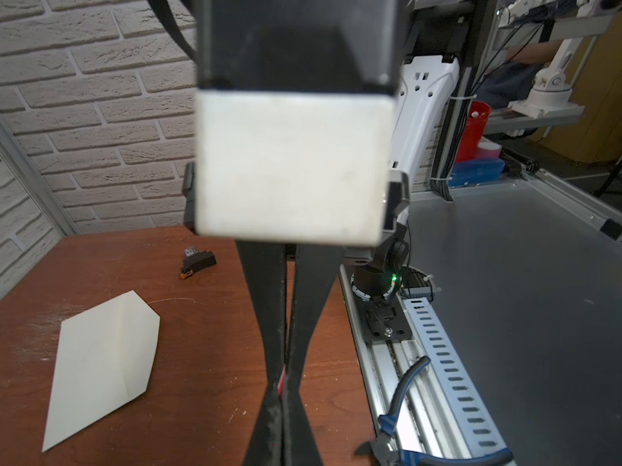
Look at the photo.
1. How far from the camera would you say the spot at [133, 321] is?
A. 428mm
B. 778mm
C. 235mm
A
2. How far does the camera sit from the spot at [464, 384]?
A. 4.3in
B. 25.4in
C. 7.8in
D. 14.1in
D
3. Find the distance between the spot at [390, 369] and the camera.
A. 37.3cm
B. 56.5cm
A
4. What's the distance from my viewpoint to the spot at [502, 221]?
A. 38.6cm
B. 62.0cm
B
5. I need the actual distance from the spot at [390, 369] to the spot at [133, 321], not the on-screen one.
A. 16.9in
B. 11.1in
A
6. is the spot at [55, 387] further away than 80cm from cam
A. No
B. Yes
A
